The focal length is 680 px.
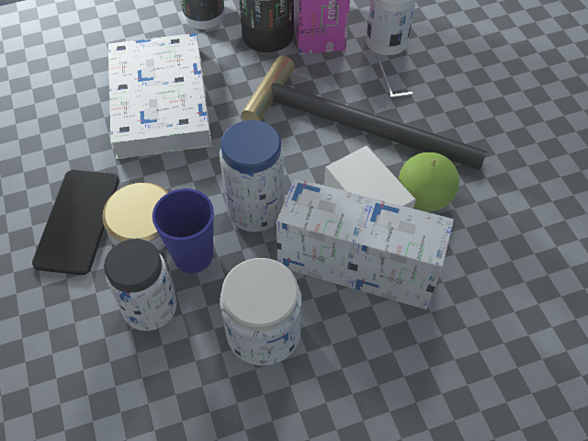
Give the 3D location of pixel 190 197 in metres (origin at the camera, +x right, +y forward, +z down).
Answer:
(-0.113, 0.736, -0.025)

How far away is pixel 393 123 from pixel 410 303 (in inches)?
9.56

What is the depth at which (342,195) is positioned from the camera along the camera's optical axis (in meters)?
0.716

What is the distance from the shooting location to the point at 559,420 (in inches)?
26.92

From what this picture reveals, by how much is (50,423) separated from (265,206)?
0.318 m

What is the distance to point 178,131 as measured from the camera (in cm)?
84.6

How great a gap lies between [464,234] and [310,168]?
8.02 inches

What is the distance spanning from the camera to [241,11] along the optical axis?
0.938 meters

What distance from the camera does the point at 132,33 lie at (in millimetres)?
993

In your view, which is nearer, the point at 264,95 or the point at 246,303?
the point at 246,303

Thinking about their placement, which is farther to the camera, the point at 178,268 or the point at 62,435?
the point at 178,268

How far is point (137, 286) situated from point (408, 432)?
0.304 metres

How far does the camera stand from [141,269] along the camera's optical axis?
2.155 feet

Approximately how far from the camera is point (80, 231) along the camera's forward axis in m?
0.794

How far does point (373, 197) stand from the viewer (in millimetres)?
774

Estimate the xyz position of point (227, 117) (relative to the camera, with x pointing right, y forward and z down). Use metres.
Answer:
(-0.089, 0.903, -0.138)

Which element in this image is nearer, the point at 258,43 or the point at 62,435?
the point at 62,435
